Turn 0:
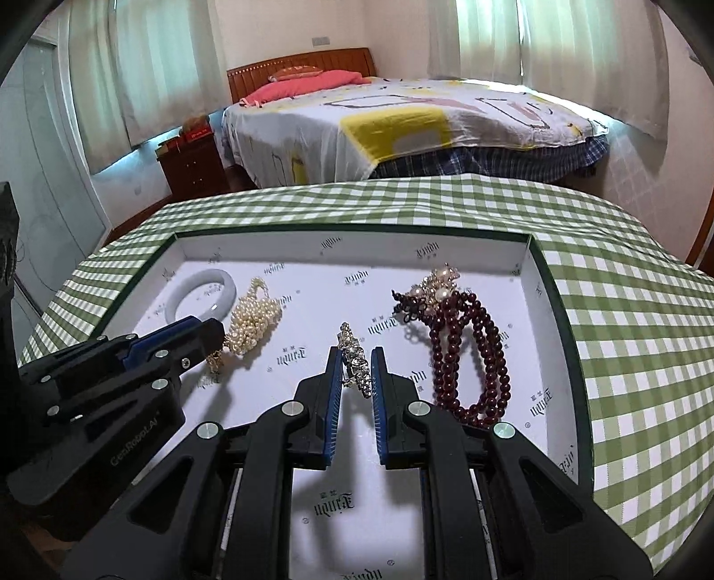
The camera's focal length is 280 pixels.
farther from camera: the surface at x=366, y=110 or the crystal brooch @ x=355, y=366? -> Between the crystal brooch @ x=355, y=366 and the surface at x=366, y=110, the one that lies farther from the camera is the surface at x=366, y=110.
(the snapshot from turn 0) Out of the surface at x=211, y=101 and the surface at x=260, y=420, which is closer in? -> Of the two, the surface at x=211, y=101 and the surface at x=260, y=420, the one nearest the camera is the surface at x=260, y=420.
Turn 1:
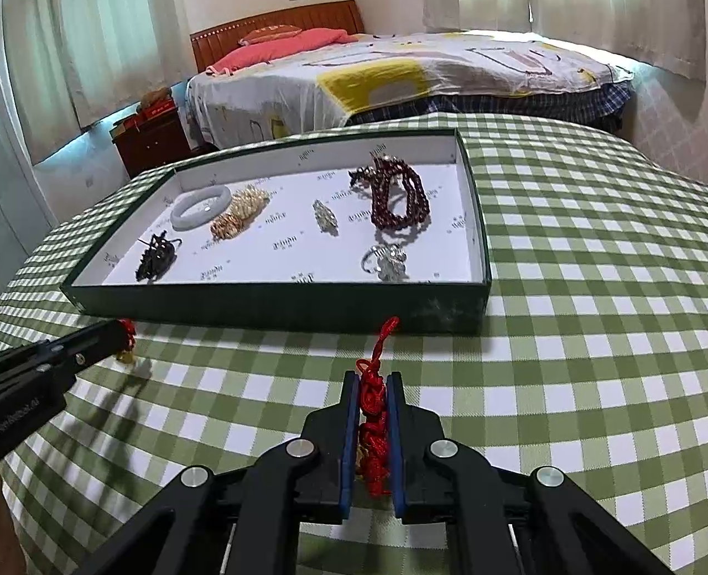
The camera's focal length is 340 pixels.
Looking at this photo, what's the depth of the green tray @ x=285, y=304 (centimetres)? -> The camera depth at the green tray @ x=285, y=304 is 17.0 cm.
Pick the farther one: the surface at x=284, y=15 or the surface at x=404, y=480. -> Of the surface at x=284, y=15 and the surface at x=404, y=480, the one sitting further away is the surface at x=284, y=15.
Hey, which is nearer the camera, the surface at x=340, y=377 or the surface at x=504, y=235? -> In the comparison between the surface at x=340, y=377 and the surface at x=504, y=235, the closer to the camera is the surface at x=340, y=377.
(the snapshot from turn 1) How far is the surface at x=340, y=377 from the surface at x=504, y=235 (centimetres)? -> The estimated distance from the surface at x=504, y=235 to the surface at x=340, y=377 is 14.8 cm.
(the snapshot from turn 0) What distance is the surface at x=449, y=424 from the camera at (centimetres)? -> In camera coordinates, the surface at x=449, y=424 has a depth of 6.8 cm.
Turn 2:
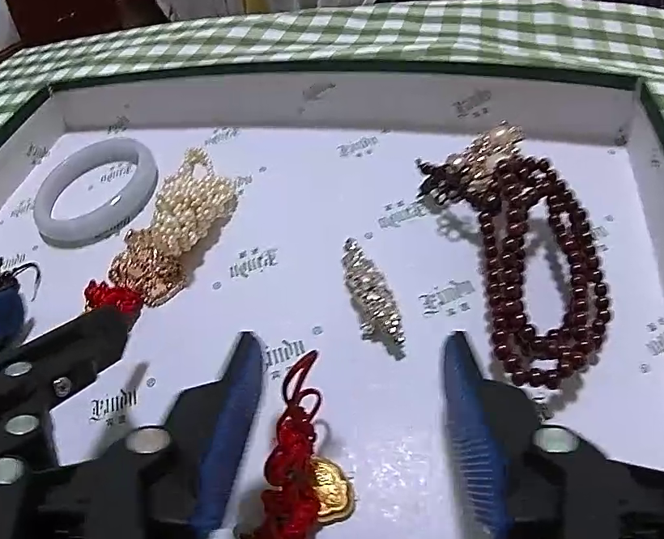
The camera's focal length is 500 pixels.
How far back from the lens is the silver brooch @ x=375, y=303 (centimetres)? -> The z-distance from the camera to the silver brooch @ x=375, y=303 is 16.1 cm.
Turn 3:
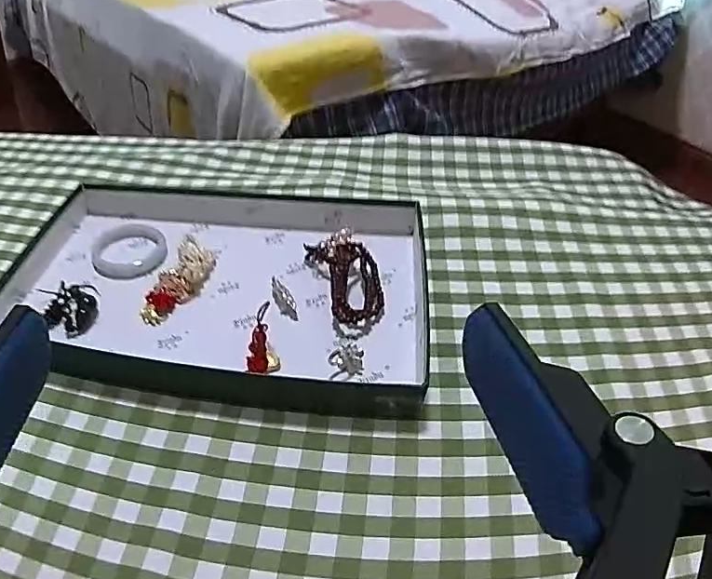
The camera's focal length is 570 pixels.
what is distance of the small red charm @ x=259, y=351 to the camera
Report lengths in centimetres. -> The small red charm @ x=259, y=351 is at a depth of 41.3 cm.
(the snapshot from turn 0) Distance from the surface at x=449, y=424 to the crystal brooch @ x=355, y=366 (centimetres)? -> The vector from the crystal brooch @ x=355, y=366 to the surface at x=449, y=424 has a length of 6.0 cm.
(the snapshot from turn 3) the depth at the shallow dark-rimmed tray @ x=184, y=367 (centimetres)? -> Seen from the camera, the shallow dark-rimmed tray @ x=184, y=367 lies at a depth of 35.5 cm.
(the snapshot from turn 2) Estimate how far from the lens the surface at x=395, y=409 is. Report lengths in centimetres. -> From where the picture was taken, the surface at x=395, y=409 is about 14.2 cm away.
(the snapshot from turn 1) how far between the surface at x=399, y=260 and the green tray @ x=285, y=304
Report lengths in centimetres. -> Straight-line distance, the surface at x=399, y=260 to the green tray @ x=285, y=304: 7.0 cm.
